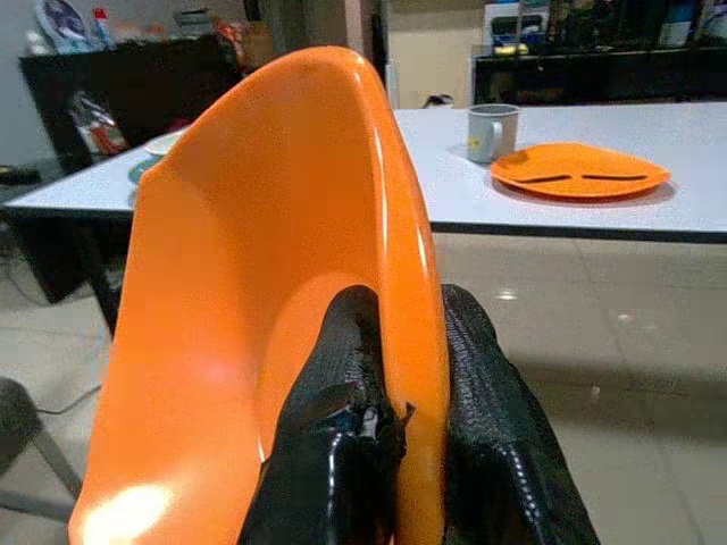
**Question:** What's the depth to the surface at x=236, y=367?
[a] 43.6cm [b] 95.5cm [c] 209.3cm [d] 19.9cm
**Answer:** [d]

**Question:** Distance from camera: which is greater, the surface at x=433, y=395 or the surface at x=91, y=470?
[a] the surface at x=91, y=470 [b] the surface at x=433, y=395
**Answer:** [a]

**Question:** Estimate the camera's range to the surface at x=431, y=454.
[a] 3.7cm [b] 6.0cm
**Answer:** [b]

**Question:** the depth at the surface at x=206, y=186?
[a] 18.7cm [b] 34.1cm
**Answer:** [a]

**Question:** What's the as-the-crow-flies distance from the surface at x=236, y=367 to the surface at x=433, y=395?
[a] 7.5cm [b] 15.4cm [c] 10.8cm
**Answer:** [b]

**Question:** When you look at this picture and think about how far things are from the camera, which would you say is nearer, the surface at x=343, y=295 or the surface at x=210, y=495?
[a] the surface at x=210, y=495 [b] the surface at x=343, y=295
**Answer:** [b]

